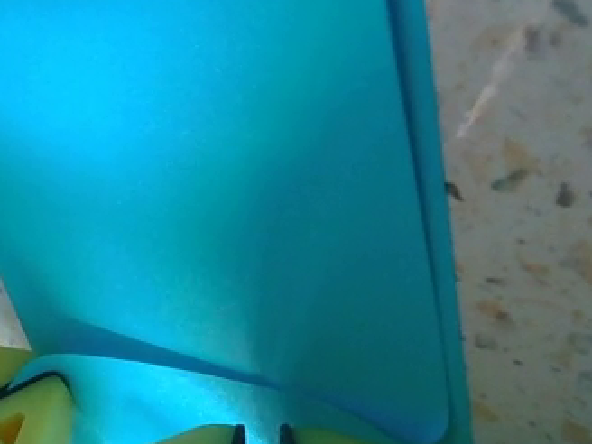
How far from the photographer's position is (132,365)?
114mm

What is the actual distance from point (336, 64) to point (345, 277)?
0.02 meters

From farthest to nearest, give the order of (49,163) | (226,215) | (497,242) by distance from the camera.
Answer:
(49,163), (226,215), (497,242)

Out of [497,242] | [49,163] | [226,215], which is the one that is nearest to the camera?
[497,242]

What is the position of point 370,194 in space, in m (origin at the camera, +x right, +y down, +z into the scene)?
(0.007, -0.003, 0.066)

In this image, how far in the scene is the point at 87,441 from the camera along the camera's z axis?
132 mm

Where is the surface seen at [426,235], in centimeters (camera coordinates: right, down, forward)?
(1.2, 0.1, 6.5)

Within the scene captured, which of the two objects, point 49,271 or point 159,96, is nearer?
point 159,96

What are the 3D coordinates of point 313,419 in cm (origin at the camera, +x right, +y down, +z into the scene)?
(0.2, 2.4, 8.8)

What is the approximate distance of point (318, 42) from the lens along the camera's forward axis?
6.2cm

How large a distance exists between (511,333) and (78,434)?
0.10m

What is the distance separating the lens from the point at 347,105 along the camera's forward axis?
63 mm

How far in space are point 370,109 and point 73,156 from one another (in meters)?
0.05

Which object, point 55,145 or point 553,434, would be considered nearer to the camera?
point 553,434

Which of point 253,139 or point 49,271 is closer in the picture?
point 253,139

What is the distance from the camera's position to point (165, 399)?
0.11m

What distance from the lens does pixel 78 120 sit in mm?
92

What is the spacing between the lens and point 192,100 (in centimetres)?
7.6

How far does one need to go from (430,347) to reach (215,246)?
0.03 meters

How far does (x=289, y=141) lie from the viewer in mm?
70

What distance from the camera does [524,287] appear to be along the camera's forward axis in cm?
6.2
